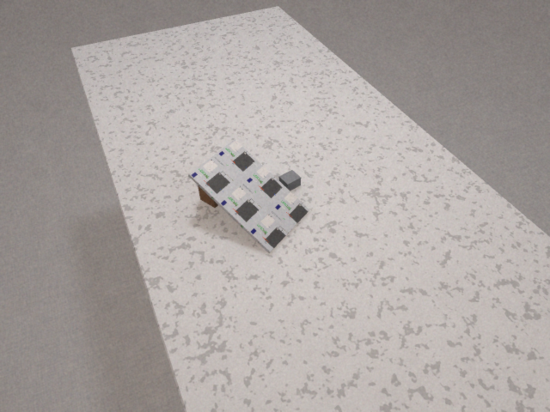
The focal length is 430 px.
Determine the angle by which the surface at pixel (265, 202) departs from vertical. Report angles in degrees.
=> 64
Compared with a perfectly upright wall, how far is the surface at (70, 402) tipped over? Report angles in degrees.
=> 90
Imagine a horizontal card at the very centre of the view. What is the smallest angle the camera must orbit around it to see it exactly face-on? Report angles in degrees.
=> 43
